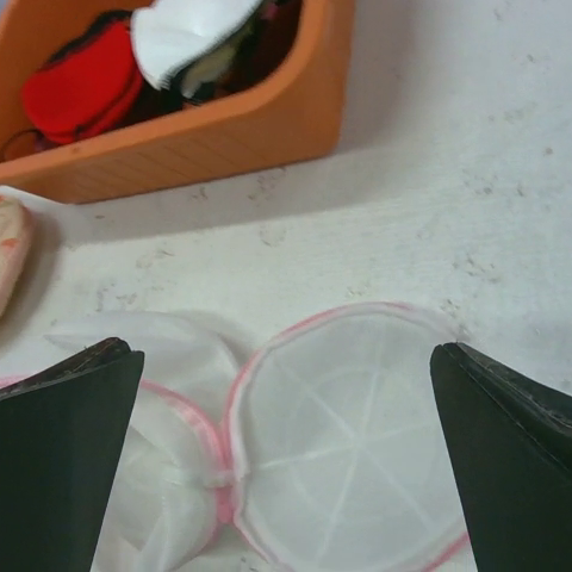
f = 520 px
Along the gripper's pointing direction, the orange bin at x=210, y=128 lies ahead of the fingertips by 7.5 inches.
Laterally, the orange bin lies away from the gripper tips by 1.8 inches left.
